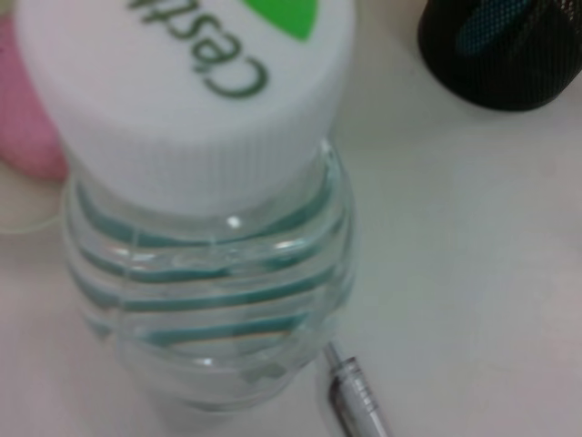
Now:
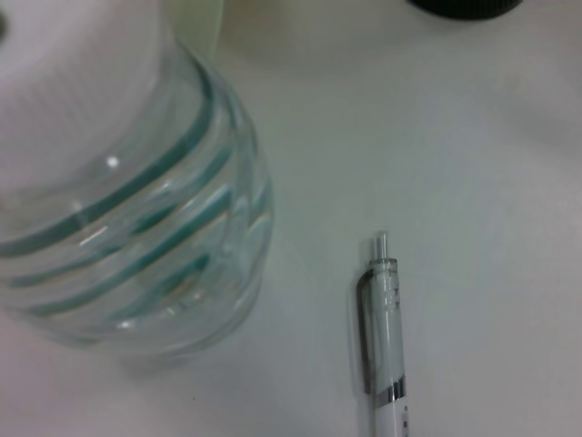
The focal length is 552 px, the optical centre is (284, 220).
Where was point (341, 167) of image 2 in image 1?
[387, 236]
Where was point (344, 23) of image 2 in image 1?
[393, 102]
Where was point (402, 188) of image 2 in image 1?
[447, 260]
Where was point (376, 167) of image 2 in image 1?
[422, 238]
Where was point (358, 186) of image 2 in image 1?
[404, 255]
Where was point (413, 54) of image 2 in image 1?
[458, 135]
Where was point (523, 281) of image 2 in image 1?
[567, 363]
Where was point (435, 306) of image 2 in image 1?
[479, 382]
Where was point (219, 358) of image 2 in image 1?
[259, 420]
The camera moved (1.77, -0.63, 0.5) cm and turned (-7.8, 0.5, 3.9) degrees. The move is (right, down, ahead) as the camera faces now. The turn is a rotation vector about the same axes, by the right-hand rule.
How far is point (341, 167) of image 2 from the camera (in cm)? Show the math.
In image 1: (387, 236)
Lens distortion: small
Corrected for the turn = (387, 236) rotated by (7.8, -0.5, -3.9) degrees = (381, 154)
Shift in x = 381 - 341 = 40 px
Pixels from centre = 381 - 284 = 97 px
Depth = (focal length · move right - pixels from centre · move ahead) / shift = (552 · 1.77 - 97 · 0.5) / 40 = (977.04 - 48.5) / 40 = 928.54 / 40 = 23.2 cm
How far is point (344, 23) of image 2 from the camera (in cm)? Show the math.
In image 1: (393, 102)
Lens distortion: small
Corrected for the turn = (393, 102) rotated by (7.8, -0.5, -3.9) degrees = (381, 13)
Shift in x = 381 - 344 = 37 px
Pixels from centre = 381 - 284 = 97 px
Depth = (focal length · move right - pixels from centre · move ahead) / shift = (552 · 1.77 - 97 · 0.5) / 37 = (977.04 - 48.5) / 37 = 928.54 / 37 = 25.1 cm
